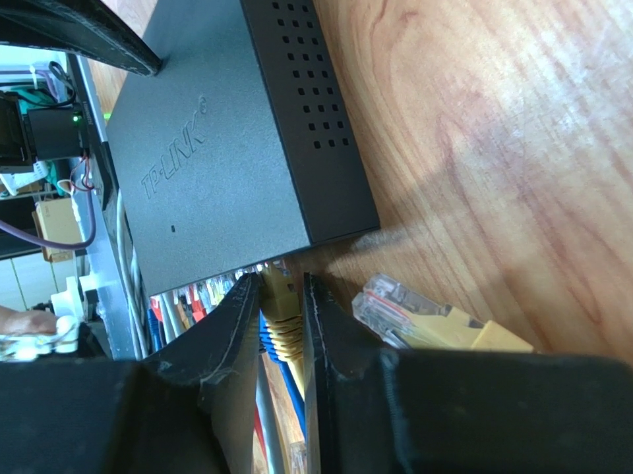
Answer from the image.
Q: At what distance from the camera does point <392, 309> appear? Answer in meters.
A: 0.116 m
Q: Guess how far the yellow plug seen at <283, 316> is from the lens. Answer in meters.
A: 0.133 m
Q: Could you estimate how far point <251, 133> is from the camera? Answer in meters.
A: 0.117 m
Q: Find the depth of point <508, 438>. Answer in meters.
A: 0.031 m
